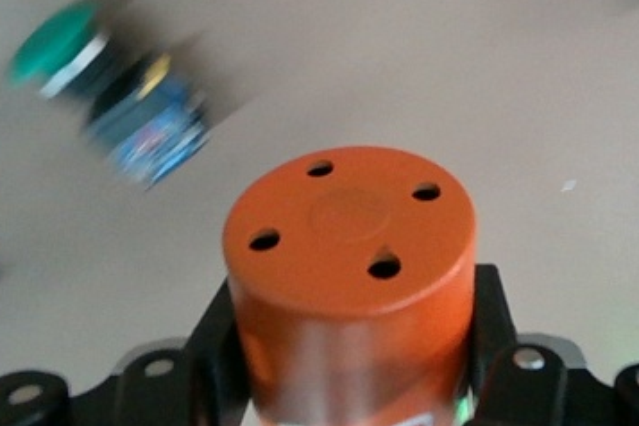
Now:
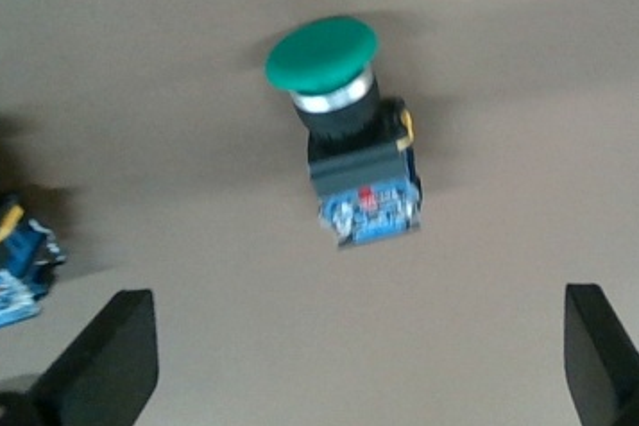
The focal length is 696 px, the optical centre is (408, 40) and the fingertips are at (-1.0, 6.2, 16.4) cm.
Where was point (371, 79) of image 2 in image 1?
[106, 40]
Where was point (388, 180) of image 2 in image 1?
[158, 117]
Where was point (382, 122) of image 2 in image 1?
[138, 70]
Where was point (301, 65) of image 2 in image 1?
[34, 55]
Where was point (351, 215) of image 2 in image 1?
[149, 154]
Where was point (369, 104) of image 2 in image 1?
[109, 63]
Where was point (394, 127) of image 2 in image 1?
[146, 72]
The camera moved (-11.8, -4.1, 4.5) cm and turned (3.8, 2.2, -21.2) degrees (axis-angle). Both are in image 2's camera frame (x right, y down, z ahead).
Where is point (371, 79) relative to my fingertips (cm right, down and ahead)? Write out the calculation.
Same point in image 1: (106, 40)
Lens distortion: small
Corrected for the turn = (106, 40) rotated by (-3.8, -2.2, 21.2) degrees = (88, -30)
Parallax in x = 88 - 371 = -283 px
Pixels from centre = 88 - 408 = -320 px
Depth = (focal length * move right - pixels from centre * move ahead) / parallax = (696 * (-11.8) - (-320) * 4.5) / (-283) = (-8212.8 - (-1440)) / (-283) = -6772.8 / (-283) = 23.9 cm
Right of the camera = (x - centre x) * depth / focal length = (371 - 408) * 23.9 / 696 = -1.3 cm
Down from the camera = (y - centre y) * depth / focal length = (79 - 40) * 23.9 / 696 = 1.3 cm
Offset = (right, down, depth) - fingertips = (-1.3, 1.3, 23.9) - (-1.0, 6.2, 16.4) = (-0.3, -4.9, 7.5) cm
Is that point where the fingertips would close? no
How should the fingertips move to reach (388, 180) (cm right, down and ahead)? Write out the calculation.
Same point in image 1: (158, 117)
Lens distortion: small
Corrected for the turn = (158, 117) rotated by (-3.8, -2.2, 21.2) degrees = (107, 62)
Parallax in x = 107 - 388 = -281 px
Pixels from centre = 107 - 408 = -301 px
Depth = (focal length * move right - pixels from centre * move ahead) / parallax = (696 * (-11.8) - (-301) * 4.5) / (-281) = (-8212.8 - (-1354.5)) / (-281) = -6858.3 / (-281) = 24.4 cm
Right of the camera = (x - centre x) * depth / focal length = (388 - 408) * 24.4 / 696 = -0.7 cm
Down from the camera = (y - centre y) * depth / focal length = (180 - 40) * 24.4 / 696 = 4.9 cm
Offset = (right, down, depth) - fingertips = (-0.7, 4.9, 24.4) - (-1.0, 6.2, 16.4) = (0.3, -1.3, 8.0) cm
Is that point where the fingertips would close? no
